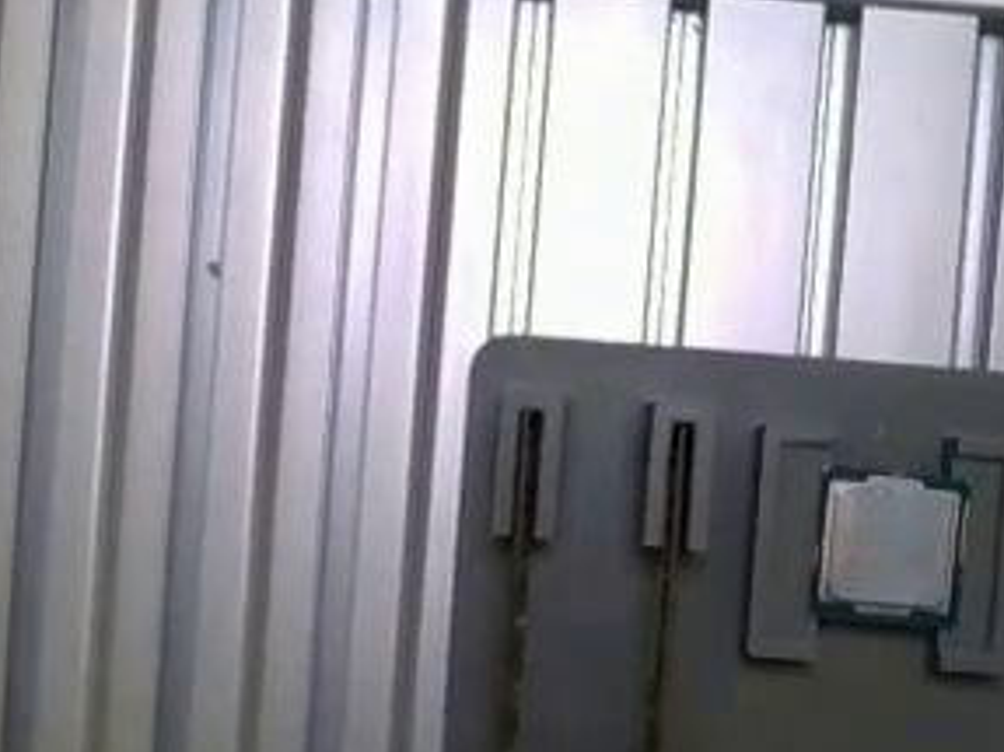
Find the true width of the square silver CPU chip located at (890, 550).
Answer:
3.3 centimeters
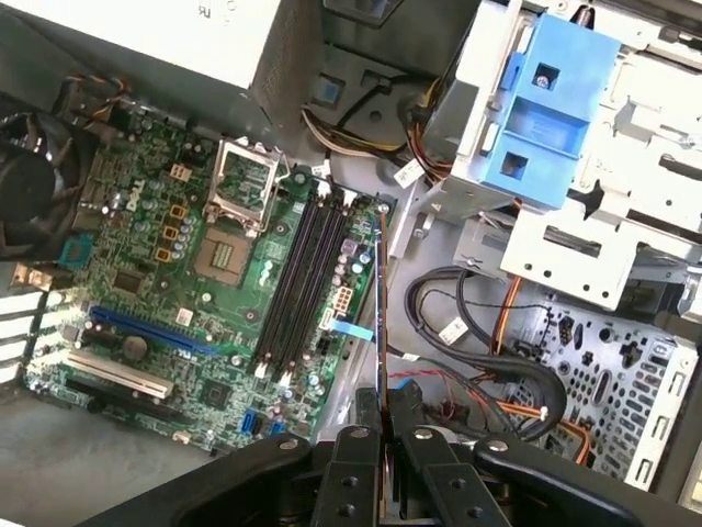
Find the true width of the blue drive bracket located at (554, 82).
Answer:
4.4 centimeters
